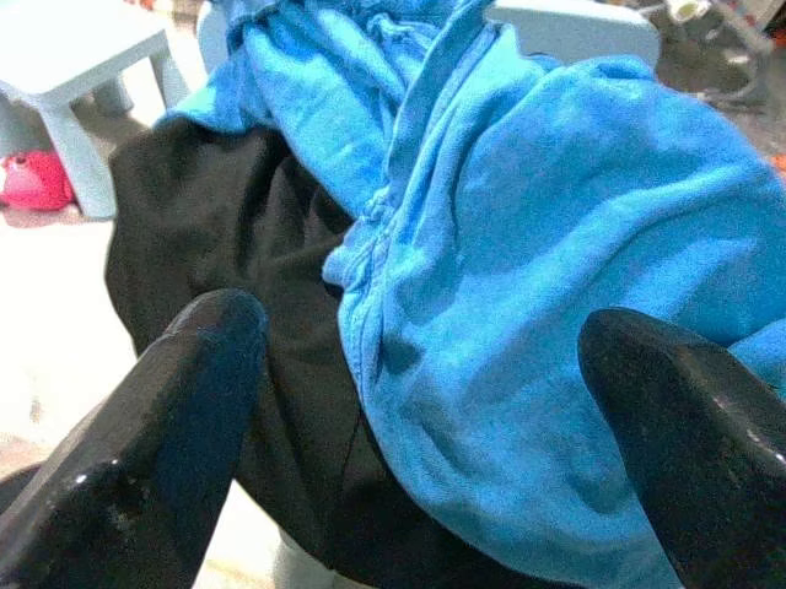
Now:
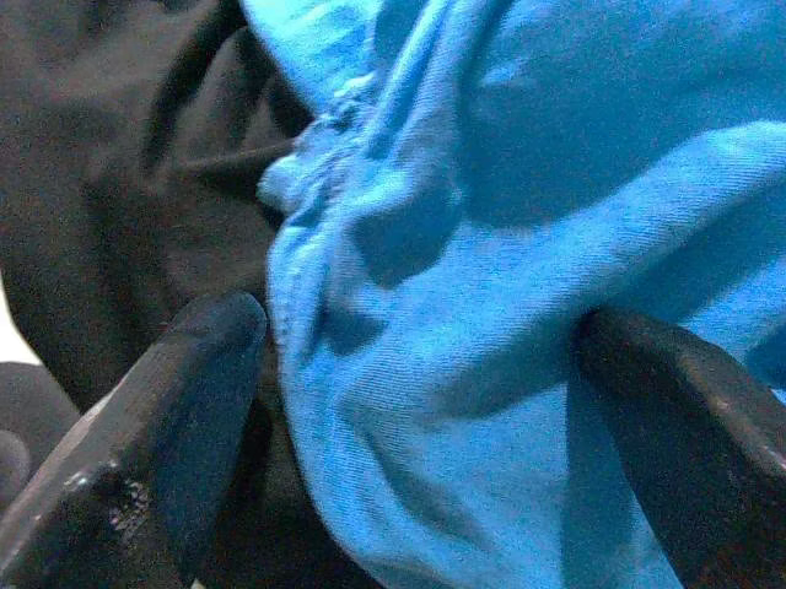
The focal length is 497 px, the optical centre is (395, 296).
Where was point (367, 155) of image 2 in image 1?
[398, 241]
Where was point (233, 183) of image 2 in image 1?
[304, 270]
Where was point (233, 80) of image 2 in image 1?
[288, 198]
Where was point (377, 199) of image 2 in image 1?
[408, 268]
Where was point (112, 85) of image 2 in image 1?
[204, 215]
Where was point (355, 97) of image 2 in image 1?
[381, 203]
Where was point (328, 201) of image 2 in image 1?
[373, 273]
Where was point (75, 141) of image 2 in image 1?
[184, 258]
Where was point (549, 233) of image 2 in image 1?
[522, 274]
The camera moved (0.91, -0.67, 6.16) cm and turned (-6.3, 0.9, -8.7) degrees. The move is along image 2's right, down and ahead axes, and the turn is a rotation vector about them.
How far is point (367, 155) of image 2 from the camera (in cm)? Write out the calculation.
Match in image 1: (398, 241)
Lens distortion: small
Corrected for the turn = (398, 241) rotated by (6.3, -0.9, 8.7) degrees = (403, 186)
Shift in x = 403 − 367 = 36 px
Pixels from centre = 403 − 395 = 8 px
Depth = (focal length × move right − pixels from centre × move ahead) / shift = (497 × 0.91 − 8 × 6.16) / 36 = (452.27 − 49.28) / 36 = 402.99 / 36 = 11.2 cm
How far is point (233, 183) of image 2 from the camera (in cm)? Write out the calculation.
Match in image 1: (304, 270)
Lens distortion: small
Corrected for the turn = (304, 270) rotated by (6.3, -0.9, 8.7) degrees = (304, 200)
Shift in x = 304 − 233 = 71 px
Pixels from centre = 304 − 395 = -91 px
Depth = (focal length × move right − pixels from centre × move ahead) / shift = (497 × 0.91 − (-91) × 6.16) / 71 = (452.27 − (-560.56)) / 71 = 1012.83 / 71 = 14.3 cm
